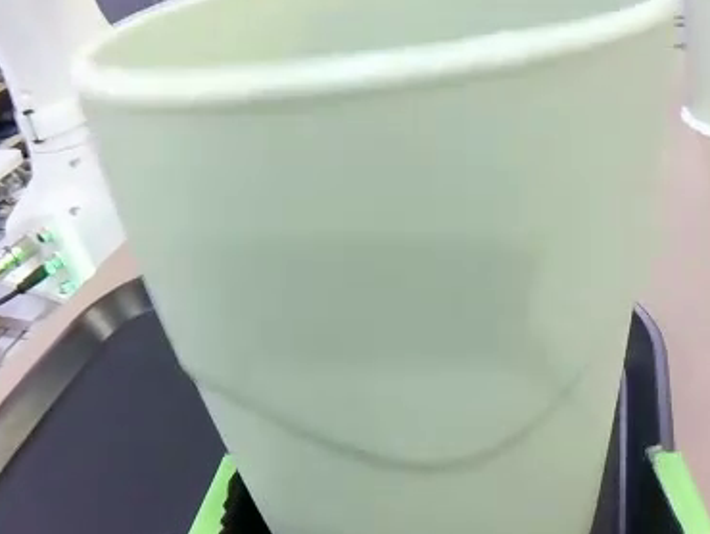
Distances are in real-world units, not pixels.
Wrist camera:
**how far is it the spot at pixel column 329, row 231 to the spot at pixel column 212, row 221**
1.2 centimeters

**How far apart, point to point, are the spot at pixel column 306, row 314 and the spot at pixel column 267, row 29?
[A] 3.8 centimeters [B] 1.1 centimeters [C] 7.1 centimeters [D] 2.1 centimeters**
C

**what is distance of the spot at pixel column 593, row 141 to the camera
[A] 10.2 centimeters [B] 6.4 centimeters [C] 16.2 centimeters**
B

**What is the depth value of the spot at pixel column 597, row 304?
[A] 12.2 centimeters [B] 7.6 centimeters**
B

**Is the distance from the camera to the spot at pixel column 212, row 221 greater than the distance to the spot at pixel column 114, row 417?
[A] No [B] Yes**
A

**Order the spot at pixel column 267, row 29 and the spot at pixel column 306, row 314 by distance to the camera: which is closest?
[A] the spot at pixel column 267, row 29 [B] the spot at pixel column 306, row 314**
B

